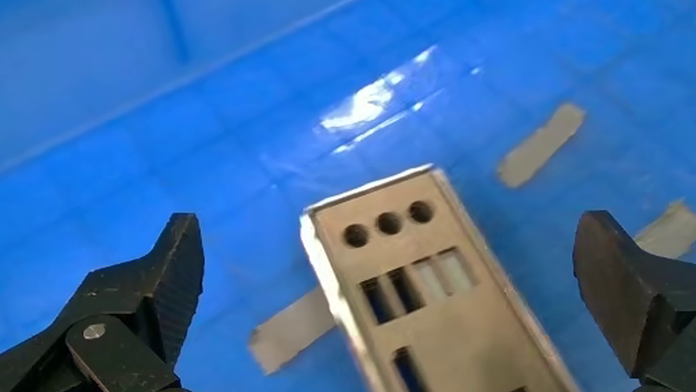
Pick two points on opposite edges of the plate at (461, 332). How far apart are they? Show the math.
True size ≈ 4.6 cm
Opposite edges: (364, 374), (523, 302)
Apparent size = √((523 − 364)² + (374 − 302)²) = 175 px
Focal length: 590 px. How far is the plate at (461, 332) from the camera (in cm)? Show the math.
Distance from the camera = focal length × true size ÷ apparent size = 590 × 4.6 ÷ 175 = 15.5 cm
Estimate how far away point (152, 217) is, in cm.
18.8
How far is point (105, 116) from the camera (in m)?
0.211
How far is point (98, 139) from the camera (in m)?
0.207
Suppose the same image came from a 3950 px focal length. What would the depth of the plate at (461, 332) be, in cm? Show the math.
Distance from the camera = focal length × true size ÷ apparent size = 3950 × 4.6 ÷ 175 = 103.8 cm
